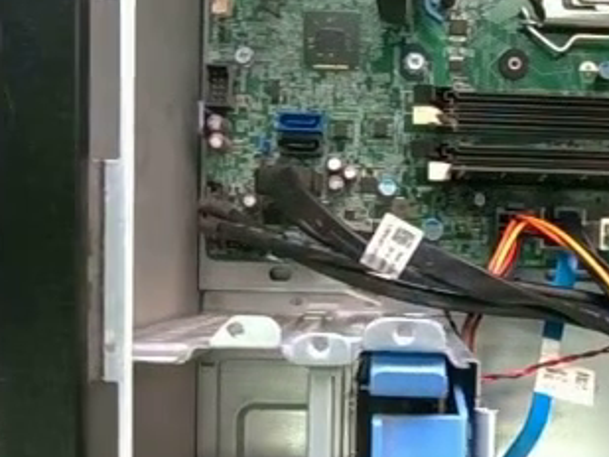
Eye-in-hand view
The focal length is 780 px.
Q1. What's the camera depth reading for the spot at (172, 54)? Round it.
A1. 0.28 meters.

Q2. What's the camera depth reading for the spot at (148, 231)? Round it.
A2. 0.25 meters.

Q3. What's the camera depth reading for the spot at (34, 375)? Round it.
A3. 0.16 meters.

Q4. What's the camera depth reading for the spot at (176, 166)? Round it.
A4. 0.29 meters.

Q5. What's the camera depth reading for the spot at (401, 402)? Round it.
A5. 0.17 meters.

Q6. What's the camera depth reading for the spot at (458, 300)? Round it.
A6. 0.24 meters.

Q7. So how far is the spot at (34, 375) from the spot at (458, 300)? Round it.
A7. 0.13 meters.

